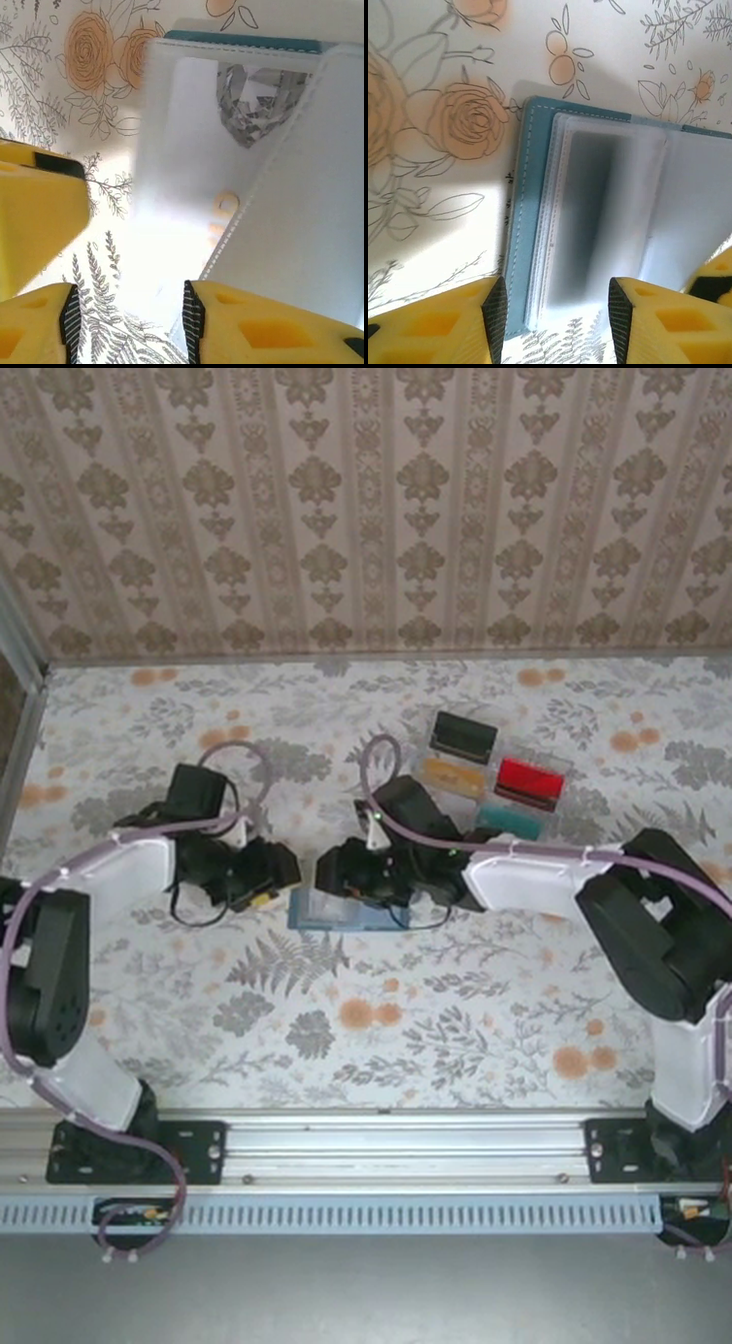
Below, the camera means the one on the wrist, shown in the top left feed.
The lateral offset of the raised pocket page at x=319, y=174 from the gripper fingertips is 5 centimetres to the right.
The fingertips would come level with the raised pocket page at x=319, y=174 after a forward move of 2 centimetres.
